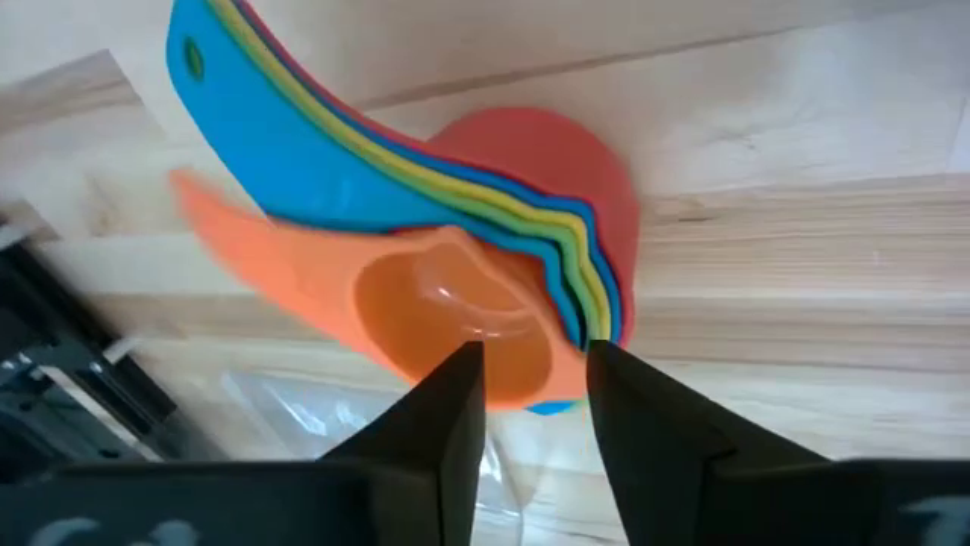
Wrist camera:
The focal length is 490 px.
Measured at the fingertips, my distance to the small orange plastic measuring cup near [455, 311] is 4.4 centimeters.
